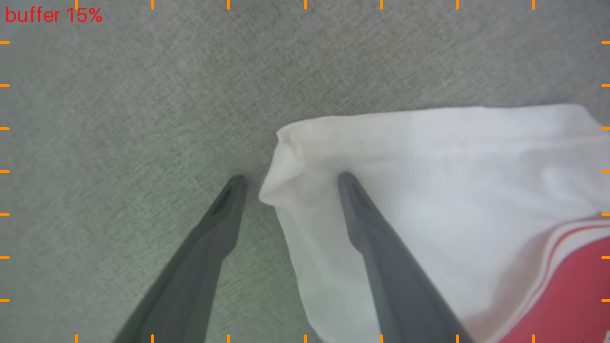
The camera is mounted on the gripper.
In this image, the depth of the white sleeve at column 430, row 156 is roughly 93 mm.
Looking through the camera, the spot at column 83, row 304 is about 108 mm away.
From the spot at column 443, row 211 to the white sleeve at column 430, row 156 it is 25 mm.
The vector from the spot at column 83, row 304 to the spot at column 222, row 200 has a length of 96 mm.
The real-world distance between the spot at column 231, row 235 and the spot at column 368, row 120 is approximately 66 mm.
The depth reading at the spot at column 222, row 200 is 86 mm.
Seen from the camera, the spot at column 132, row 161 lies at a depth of 92 mm.
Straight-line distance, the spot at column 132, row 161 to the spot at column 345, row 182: 86 mm.
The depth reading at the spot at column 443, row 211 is 99 mm.
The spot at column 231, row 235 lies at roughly 85 mm from the camera.
